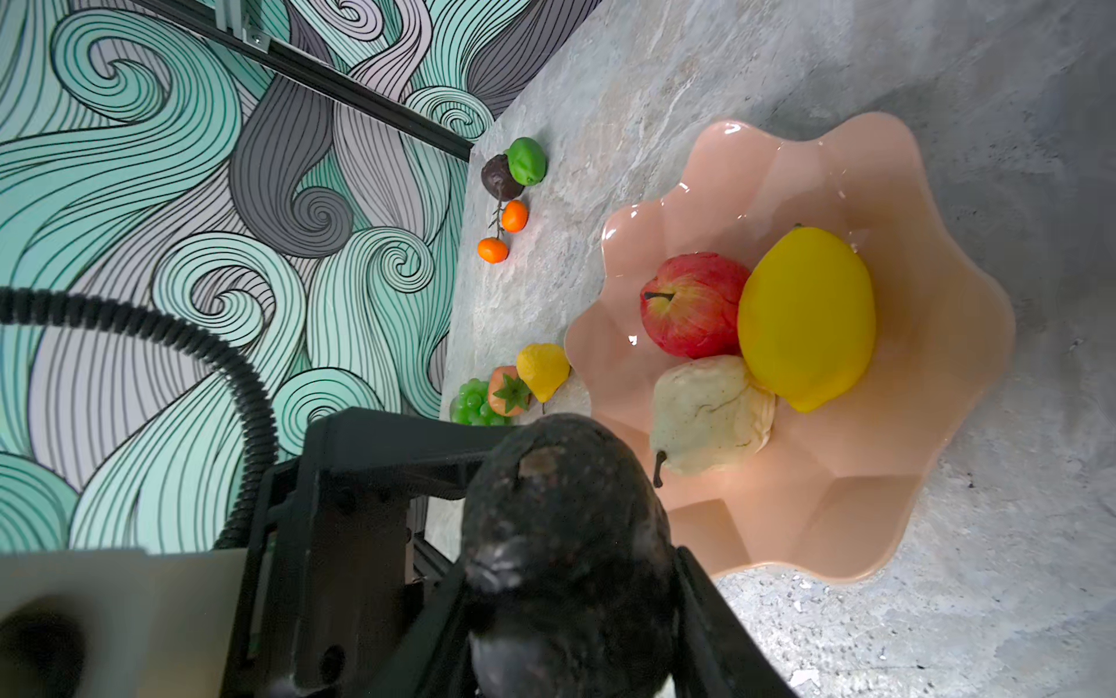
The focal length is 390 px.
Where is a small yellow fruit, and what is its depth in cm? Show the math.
Location: (540, 362)
Endpoints: (528, 346), (560, 386)
Size in the image = √((560 − 528)² + (386 − 346)²) = 51 px
True size ≈ 5.2 cm
Depth = focal length × true size ÷ size in the image = 390 × 5.2 ÷ 51 = 39.8 cm
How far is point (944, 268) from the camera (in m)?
0.16
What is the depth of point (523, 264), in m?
0.55
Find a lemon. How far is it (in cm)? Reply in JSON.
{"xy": [808, 306], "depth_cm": 18.1}
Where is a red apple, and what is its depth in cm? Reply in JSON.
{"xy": [691, 294], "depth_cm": 23.2}
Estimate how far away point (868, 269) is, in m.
0.20
